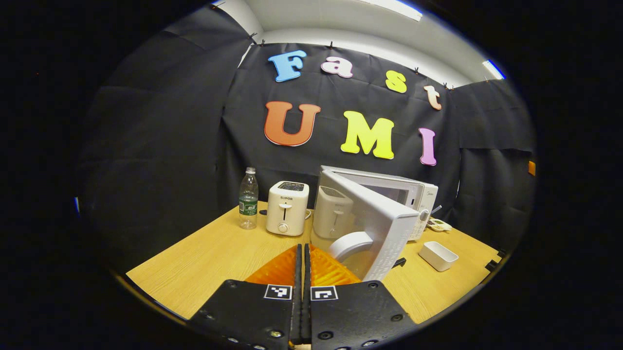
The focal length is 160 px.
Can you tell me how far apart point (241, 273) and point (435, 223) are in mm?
840

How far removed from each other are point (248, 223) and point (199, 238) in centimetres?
16.1

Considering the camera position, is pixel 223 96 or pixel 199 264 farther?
pixel 223 96

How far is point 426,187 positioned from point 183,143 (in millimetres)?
928

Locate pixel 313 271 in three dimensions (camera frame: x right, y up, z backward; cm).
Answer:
(0.3, -7.6, -9.0)

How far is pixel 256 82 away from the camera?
2.359 ft

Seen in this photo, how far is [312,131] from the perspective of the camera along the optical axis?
0.79m

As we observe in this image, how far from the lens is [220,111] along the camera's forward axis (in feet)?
2.11

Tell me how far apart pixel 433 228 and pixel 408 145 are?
57.5 cm

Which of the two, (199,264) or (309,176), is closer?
(199,264)

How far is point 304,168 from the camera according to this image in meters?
0.79

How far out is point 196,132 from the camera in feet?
1.80

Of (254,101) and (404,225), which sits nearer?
(404,225)

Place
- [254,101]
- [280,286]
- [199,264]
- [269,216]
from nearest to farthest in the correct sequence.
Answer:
[280,286]
[199,264]
[269,216]
[254,101]

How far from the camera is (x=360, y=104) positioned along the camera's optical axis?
0.80 metres

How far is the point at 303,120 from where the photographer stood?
781mm

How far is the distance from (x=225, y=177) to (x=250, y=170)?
0.42 m

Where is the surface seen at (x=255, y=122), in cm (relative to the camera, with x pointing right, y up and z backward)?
(-28.1, 32.8, -73.8)

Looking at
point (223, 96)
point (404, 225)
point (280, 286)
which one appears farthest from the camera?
point (223, 96)

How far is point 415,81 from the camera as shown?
76.5 cm

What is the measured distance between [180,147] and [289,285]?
71.0 cm

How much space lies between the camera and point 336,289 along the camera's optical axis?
63 millimetres

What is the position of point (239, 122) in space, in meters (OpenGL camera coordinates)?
(-0.363, 0.327, -0.710)
